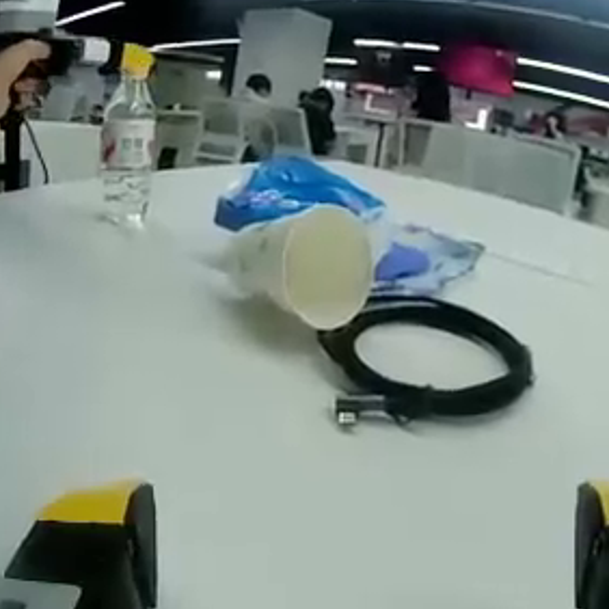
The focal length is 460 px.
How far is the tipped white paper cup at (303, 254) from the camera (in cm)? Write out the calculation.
True size ≈ 6.8 cm
Endpoints: (277, 305), (329, 206)
Apparent size = sqrt((329 - 277)^2 + (305 - 206)^2) = 112 px
Depth = focal length * true size / apparent size = 460 * 6.8 / 112 = 27.9 cm
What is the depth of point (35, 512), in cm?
12.6
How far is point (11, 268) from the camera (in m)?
0.31
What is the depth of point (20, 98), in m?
0.32
